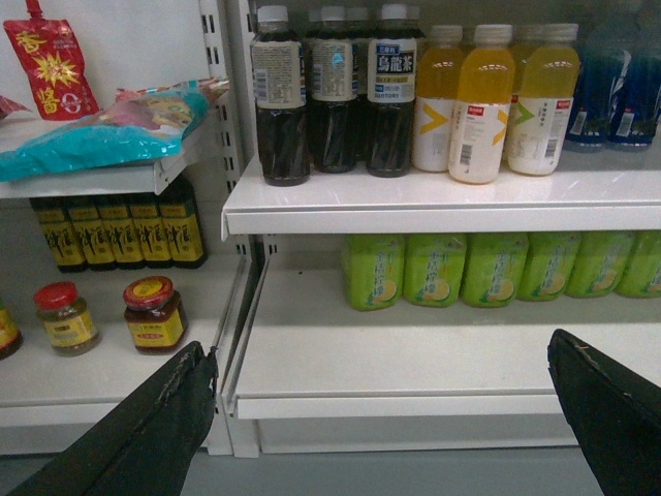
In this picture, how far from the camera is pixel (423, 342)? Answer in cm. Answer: Approximately 67 cm
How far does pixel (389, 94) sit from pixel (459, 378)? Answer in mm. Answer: Approximately 410 mm
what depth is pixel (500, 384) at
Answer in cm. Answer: Approximately 60 cm
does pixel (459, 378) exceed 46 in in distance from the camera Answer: Nope
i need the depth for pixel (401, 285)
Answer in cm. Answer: Approximately 74 cm
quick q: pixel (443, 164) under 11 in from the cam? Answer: Nope
